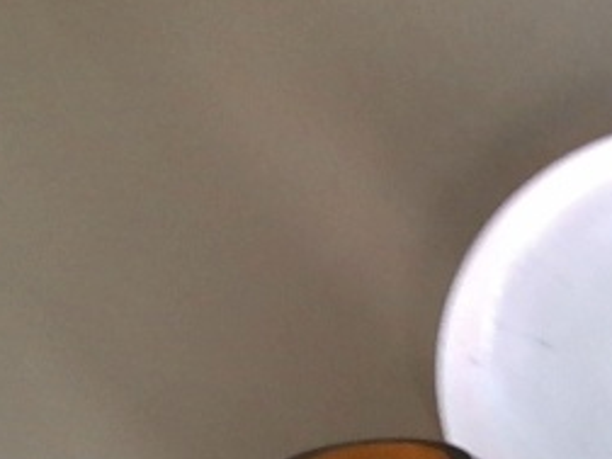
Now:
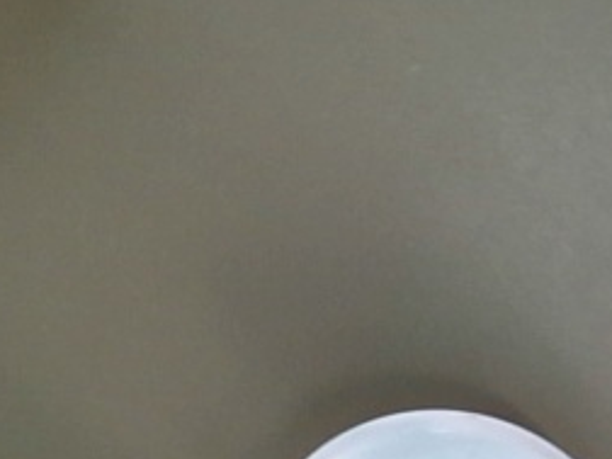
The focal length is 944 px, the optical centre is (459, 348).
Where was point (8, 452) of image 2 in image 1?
[142, 193]
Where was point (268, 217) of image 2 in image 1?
out of view
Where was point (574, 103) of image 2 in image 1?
out of view
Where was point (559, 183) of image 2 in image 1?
out of view
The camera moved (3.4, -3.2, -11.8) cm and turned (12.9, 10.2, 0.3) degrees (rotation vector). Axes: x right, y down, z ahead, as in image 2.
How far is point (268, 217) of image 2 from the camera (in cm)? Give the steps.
Match in image 1: out of view, so can't triangulate
Depth ≈ 45.0 cm
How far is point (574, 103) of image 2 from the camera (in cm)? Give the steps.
Match in image 1: out of view, so can't triangulate
Depth ≈ 42.8 cm
